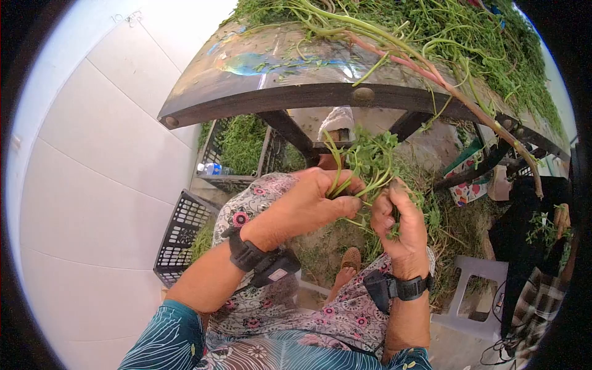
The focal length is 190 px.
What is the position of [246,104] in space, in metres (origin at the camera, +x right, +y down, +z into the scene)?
(-0.074, -0.130, 0.259)

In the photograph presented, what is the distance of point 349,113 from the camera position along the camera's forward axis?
1.787ft

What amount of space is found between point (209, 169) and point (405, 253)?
34.04 inches

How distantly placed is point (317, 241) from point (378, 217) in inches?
27.16

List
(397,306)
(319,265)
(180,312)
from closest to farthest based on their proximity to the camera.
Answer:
(180,312)
(397,306)
(319,265)

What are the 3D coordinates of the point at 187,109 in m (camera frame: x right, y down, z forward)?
(-0.182, -0.138, 0.263)

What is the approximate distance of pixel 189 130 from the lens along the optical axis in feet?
3.598

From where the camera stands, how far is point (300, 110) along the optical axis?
1.101m

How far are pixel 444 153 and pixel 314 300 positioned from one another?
1.115 m

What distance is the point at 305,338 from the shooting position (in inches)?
9.63

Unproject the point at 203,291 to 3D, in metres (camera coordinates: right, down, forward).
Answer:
(-0.119, 0.131, 0.199)

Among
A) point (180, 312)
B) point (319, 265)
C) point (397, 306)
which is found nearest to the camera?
point (180, 312)

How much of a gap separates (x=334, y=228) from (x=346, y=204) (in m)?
0.706

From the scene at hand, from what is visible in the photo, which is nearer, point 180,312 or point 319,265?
point 180,312

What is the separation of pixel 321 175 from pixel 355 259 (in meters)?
0.710

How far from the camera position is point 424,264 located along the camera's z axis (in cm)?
20.1

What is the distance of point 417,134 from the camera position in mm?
897

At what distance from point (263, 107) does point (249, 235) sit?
187mm

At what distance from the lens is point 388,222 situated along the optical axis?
8.55 inches

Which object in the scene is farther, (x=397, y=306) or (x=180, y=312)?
(x=397, y=306)

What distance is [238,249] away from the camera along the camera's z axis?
200 mm

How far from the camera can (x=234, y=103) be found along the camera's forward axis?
254mm
